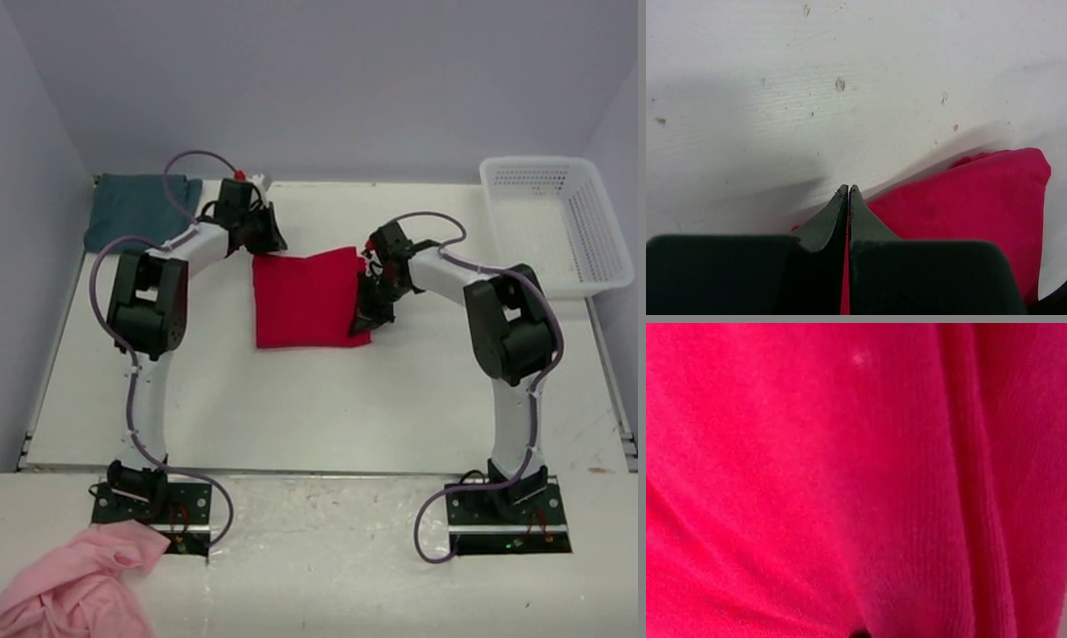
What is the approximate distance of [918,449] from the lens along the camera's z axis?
9.7cm

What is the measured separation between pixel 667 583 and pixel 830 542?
6.4 cm

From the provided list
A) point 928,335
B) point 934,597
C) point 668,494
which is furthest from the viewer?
point 668,494

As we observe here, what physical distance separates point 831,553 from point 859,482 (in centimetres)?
2.5

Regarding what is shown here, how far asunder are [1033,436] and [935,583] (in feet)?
0.11

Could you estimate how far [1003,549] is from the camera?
103 millimetres

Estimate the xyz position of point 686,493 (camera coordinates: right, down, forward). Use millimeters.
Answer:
(-40, 3, 136)

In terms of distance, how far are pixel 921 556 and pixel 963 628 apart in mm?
18

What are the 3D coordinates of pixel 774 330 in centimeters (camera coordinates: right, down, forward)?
(-1.3, -2.4, 9.9)

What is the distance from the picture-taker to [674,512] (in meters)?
0.14

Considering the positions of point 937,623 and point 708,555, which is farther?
point 708,555

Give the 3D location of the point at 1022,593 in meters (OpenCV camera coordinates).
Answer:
(0.031, 0.021, 0.107)

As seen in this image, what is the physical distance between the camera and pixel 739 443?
0.12 m

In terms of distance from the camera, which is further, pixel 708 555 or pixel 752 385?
pixel 708 555

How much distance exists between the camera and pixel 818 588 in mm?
131

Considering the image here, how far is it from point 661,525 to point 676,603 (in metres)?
0.03

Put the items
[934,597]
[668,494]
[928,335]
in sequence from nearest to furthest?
[928,335] < [934,597] < [668,494]

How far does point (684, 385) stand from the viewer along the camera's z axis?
11.9 cm

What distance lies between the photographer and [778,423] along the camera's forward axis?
11.0cm

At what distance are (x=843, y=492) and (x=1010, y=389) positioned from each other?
35 mm

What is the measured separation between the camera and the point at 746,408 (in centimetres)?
11.4

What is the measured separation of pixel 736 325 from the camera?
0.10 metres

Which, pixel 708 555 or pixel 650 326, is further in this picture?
pixel 708 555
